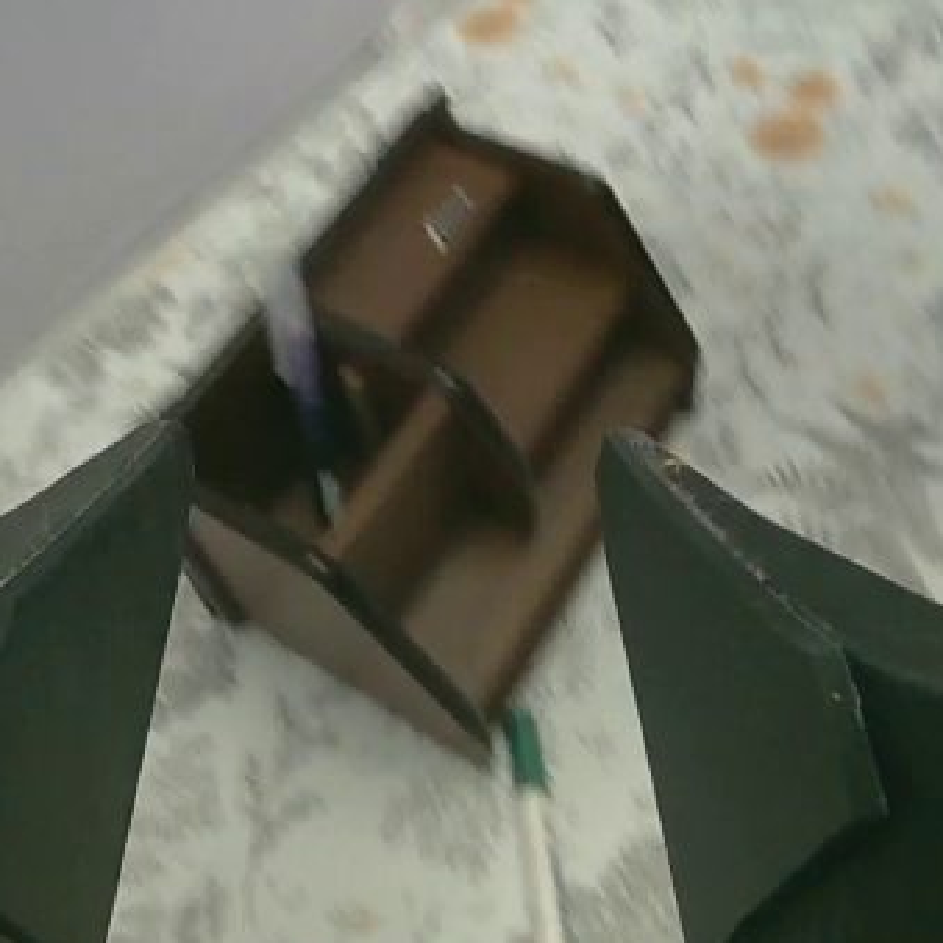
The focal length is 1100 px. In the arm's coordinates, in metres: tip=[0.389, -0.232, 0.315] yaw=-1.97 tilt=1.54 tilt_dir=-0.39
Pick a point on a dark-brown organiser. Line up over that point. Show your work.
Dark-brown organiser: at (465, 449)
Where the gripper would land: (533, 885)
Error right in the picture: about -0.010 m
Error up in the picture: about 0.127 m
Picture right, in the arm's axes = (cos(yaw), sin(yaw)) = (cos(-1.97), sin(-1.97)) = (-0.389, -0.921)
Picture up, in the arm's axes = (-sin(yaw), cos(yaw)) = (0.921, -0.389)
Move = error right * picture right + error up * picture up = -0.010 * (-0.389, -0.921) + 0.127 * (0.921, -0.389) = (0.121, -0.040) m
Goal = tip + move = (0.389, -0.232) + (0.121, -0.040) = (0.510, -0.272) m
Distance to move = sqrt(0.121^2 + (-0.040)^2) = 0.127 m
Lined up before the move (within 0.02 m)? 0.127 >= 0.02, so no
